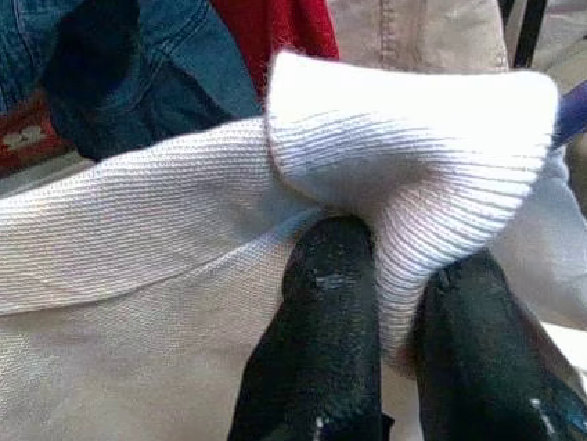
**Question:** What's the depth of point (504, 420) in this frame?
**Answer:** Its depth is about 0.058 meters.

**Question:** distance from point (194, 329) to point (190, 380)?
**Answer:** They're about 0.018 meters apart.

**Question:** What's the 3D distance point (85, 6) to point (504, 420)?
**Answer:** I get 0.469 meters.

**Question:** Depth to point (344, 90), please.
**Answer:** 0.078 meters from the camera.

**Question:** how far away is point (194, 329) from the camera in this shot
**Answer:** I'd say 0.118 meters.

